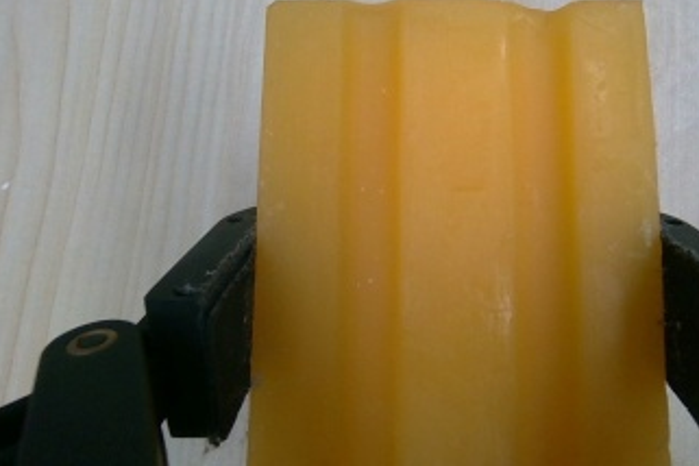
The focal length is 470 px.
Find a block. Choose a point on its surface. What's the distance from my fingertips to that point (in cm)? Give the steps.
Where the fingertips would meet: pixel (445, 236), depth ≈ 11.4 cm
Block: pixel (456, 162), depth ≈ 7.4 cm
Forward = object depth - fingertip depth = 7.4 - 11.4 = -4.0 cm
Right of the fingertips ≈ -0.2 cm
Down from the fingertips ≈ -1.4 cm
Total distance = √(forward² + right² + down²) = √((-4.0)² + (-0.2)² + (-1.4)²) = 4.2 cm
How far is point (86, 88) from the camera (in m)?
0.175
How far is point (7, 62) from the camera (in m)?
0.176
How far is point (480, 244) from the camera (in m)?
0.073
